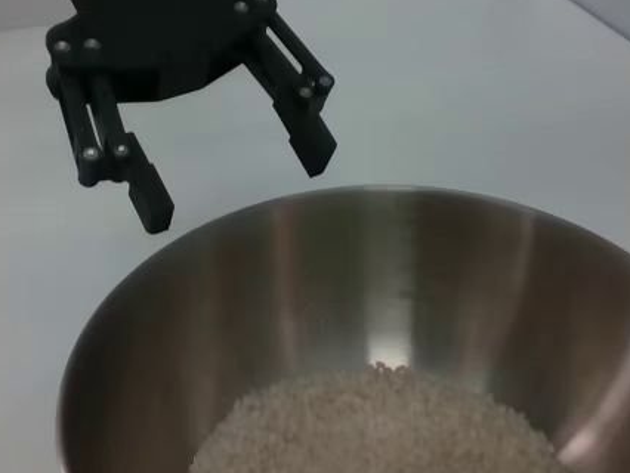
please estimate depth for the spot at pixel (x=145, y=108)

around 66.9 cm

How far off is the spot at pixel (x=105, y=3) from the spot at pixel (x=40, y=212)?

around 26.2 cm

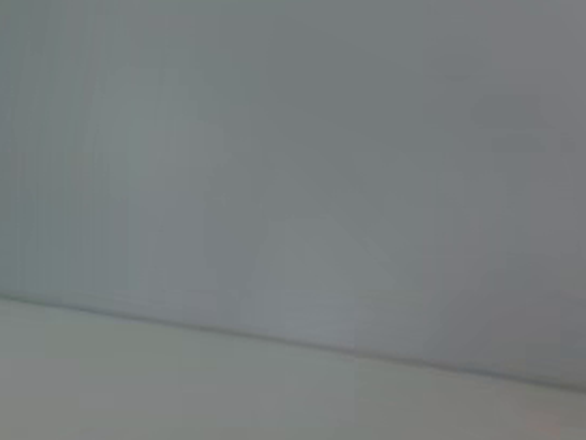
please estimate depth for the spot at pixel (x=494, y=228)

around 48.6 cm

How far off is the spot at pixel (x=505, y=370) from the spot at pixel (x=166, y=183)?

around 15.1 cm

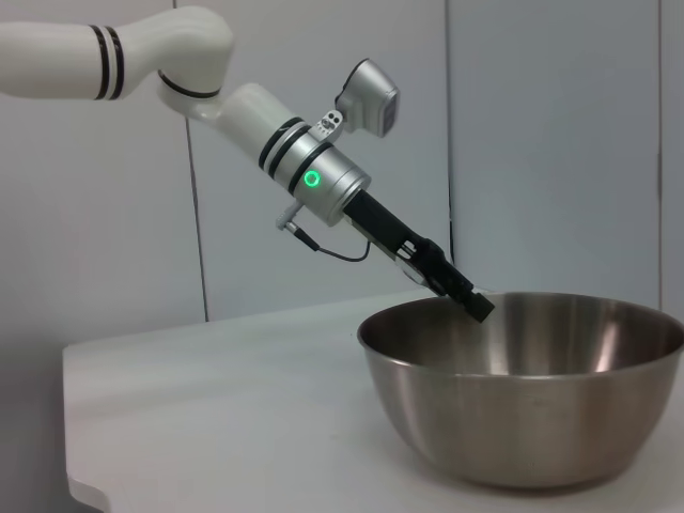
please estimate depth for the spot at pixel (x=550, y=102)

around 83.1 cm

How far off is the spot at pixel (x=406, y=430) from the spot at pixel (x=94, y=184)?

around 57.5 cm

